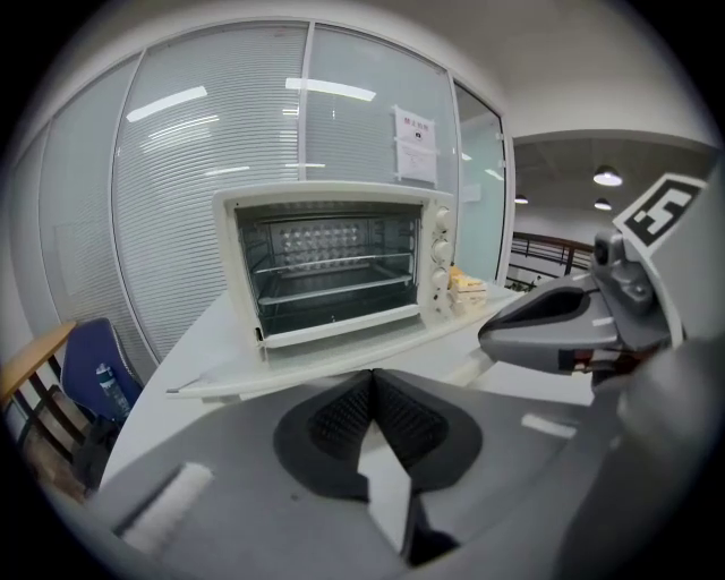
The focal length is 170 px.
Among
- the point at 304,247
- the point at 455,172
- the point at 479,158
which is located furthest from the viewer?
the point at 479,158

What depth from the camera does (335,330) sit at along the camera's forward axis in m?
0.29

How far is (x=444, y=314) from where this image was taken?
37.5 cm

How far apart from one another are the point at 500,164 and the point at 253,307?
91.58 inches

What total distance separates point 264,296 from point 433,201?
0.35 metres

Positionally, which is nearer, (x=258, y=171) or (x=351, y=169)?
(x=258, y=171)

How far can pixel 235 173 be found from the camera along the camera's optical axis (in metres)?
0.56

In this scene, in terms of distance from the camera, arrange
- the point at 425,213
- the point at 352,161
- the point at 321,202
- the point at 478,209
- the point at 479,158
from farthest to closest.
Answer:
the point at 478,209 > the point at 479,158 > the point at 352,161 > the point at 425,213 > the point at 321,202

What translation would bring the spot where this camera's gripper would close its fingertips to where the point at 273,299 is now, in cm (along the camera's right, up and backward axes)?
(-15.6, 3.3, -15.7)

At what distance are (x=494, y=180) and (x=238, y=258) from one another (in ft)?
7.06

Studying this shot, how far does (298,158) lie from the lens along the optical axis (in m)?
0.64

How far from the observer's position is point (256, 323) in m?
0.24

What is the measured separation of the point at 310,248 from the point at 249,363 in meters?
0.32

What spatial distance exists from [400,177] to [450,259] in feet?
2.55

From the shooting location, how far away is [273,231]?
40.4 centimetres

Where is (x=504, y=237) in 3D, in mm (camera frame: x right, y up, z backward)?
(1515, 535, -1454)

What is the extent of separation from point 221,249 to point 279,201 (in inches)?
4.04

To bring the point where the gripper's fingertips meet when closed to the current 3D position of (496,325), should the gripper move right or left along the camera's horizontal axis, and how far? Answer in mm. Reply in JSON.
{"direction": "right", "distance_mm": 101}

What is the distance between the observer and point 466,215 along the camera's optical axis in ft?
4.60

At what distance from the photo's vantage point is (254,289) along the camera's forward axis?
0.25 m

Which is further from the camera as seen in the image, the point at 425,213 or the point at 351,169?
the point at 351,169

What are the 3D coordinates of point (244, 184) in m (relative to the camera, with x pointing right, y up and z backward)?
(-0.518, 0.458, -0.594)

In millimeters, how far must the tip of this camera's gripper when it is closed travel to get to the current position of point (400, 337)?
213

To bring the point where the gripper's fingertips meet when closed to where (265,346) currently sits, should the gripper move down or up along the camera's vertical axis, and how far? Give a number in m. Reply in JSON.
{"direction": "down", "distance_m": 0.043}

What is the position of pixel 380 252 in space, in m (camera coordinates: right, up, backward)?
(0.053, 0.103, -0.484)

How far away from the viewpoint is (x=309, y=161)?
675mm

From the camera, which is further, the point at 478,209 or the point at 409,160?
the point at 478,209
